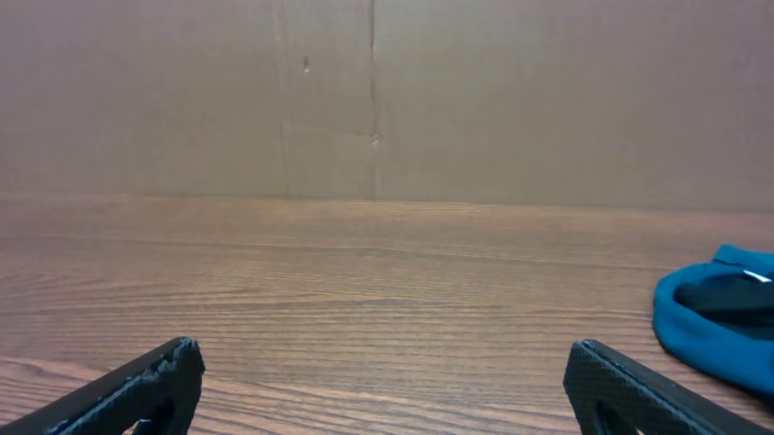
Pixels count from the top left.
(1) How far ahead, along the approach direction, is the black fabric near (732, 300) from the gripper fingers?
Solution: Roughly 21.5 centimetres ahead of the tips.
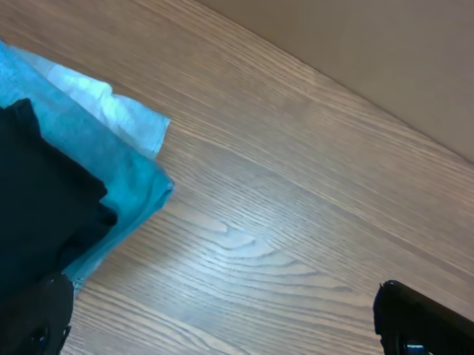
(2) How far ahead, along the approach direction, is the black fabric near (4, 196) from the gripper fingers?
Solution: Roughly 13.1 centimetres ahead of the tips.
